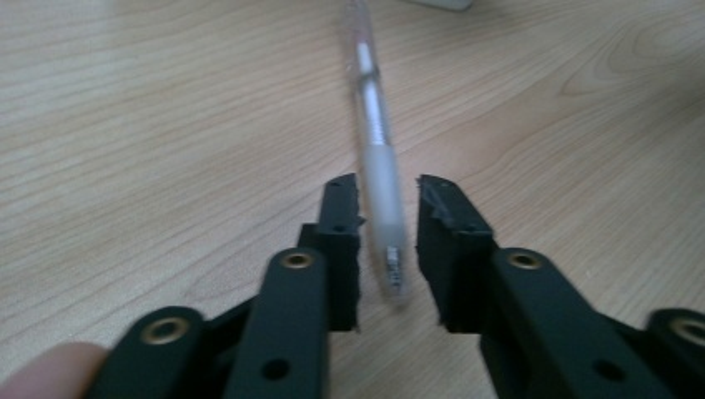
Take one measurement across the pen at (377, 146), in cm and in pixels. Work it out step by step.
True size ≈ 1.1 cm
Edges: (363, 149), (391, 145)
Size in pixels = √((391 - 363)² + (149 - 145)²) = 28 px
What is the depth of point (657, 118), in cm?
18.5
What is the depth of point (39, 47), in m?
0.137
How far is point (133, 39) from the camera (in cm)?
14.7
